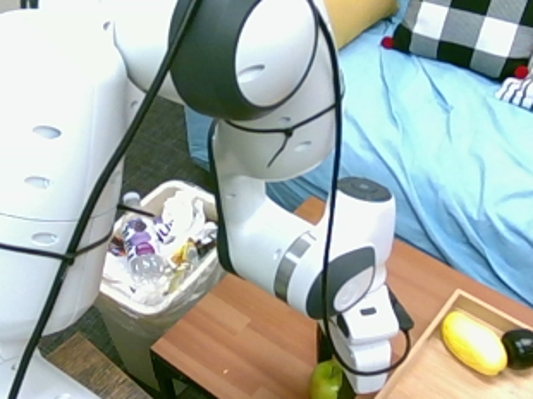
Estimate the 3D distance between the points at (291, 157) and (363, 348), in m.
0.342
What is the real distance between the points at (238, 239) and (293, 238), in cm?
6.4
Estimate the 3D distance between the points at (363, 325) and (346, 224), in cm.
14.0
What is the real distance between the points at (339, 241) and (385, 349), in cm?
17.4
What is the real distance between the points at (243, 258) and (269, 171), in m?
0.201
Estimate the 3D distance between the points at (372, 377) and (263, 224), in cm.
24.1
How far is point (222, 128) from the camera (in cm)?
65.9
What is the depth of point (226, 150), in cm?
64.7
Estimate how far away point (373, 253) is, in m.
0.766
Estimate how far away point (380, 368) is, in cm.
84.1
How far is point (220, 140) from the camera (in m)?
0.658
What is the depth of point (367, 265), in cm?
74.9
